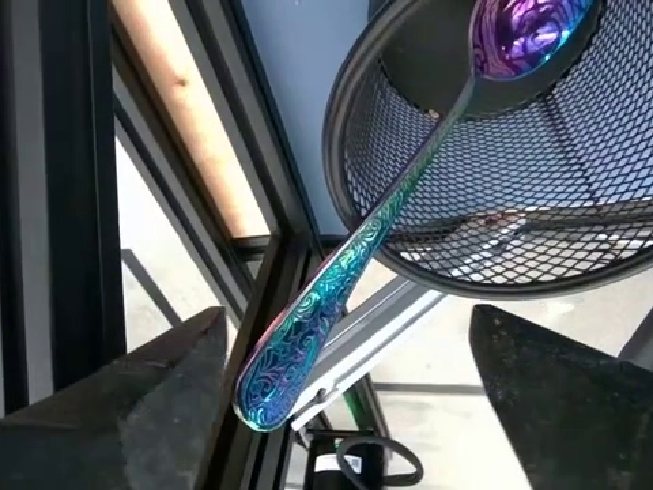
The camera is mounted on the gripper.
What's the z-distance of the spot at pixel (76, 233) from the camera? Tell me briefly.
Close to 86 mm.
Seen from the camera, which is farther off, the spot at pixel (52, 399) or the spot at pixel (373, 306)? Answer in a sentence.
It's the spot at pixel (373, 306).
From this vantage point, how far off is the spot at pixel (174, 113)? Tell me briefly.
About 203 mm from the camera.
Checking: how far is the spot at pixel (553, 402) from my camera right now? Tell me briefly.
Roughly 77 mm from the viewpoint.
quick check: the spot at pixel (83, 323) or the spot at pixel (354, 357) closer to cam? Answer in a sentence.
Pretty sure it's the spot at pixel (83, 323).
